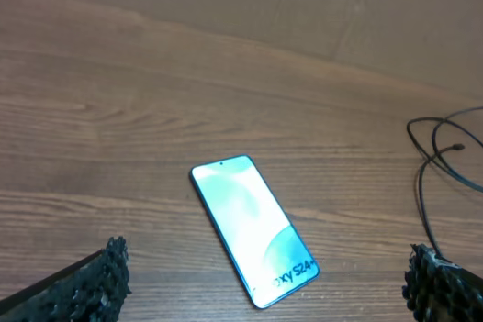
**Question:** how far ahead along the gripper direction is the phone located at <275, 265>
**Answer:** 134 mm.

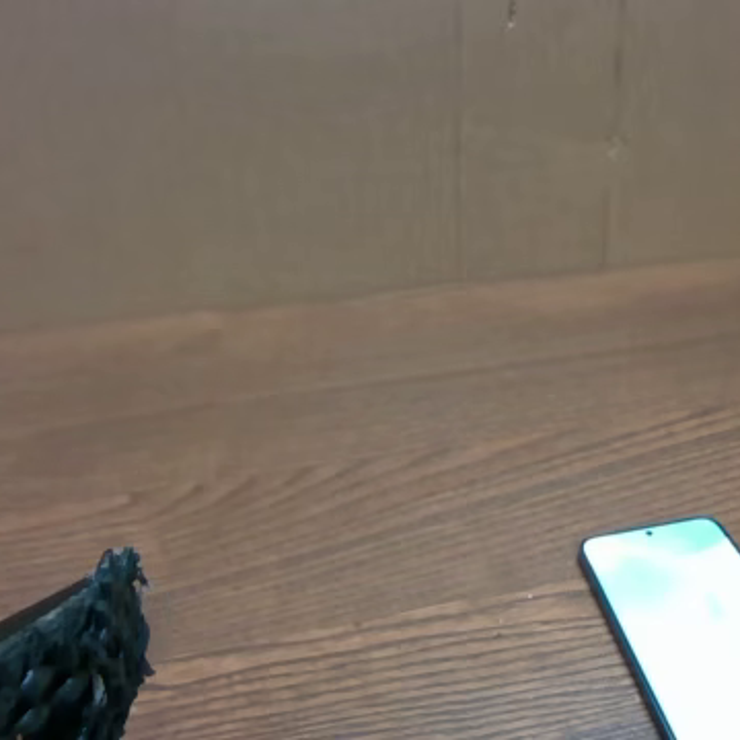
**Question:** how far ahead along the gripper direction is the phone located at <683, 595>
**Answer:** 155 mm.

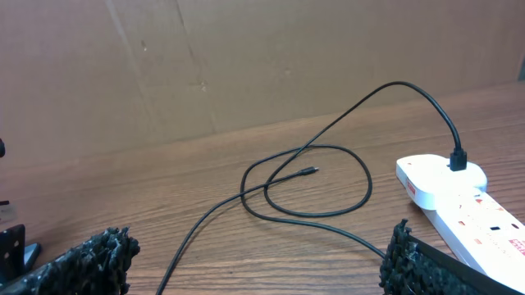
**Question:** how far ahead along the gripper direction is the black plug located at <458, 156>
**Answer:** 169 mm.

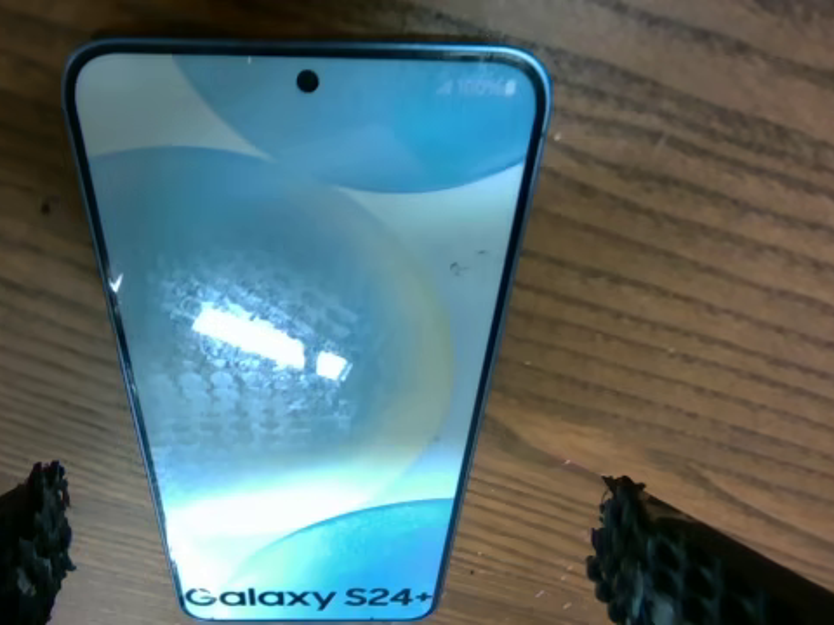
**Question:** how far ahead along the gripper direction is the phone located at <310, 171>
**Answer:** 23 mm.

